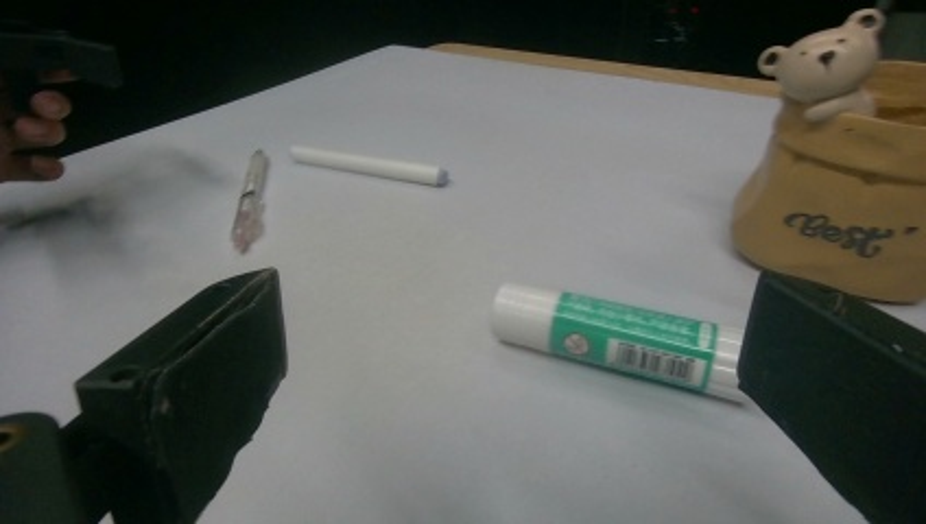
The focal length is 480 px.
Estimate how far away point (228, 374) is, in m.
0.070
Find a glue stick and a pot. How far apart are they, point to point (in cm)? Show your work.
Glue stick: pixel (619, 337), depth ≈ 17.2 cm
Pot: pixel (839, 219), depth ≈ 18.2 cm
Gap in the image plane ≈ 9.9 cm
Depth gap = 18.2 - 17.2 = 1.0 cm
Distance = √(gap in the image plane² + depth gap²) = √(9.9² + 1.0²) = 10.0 cm
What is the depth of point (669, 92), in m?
0.407
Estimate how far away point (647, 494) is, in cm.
14.9
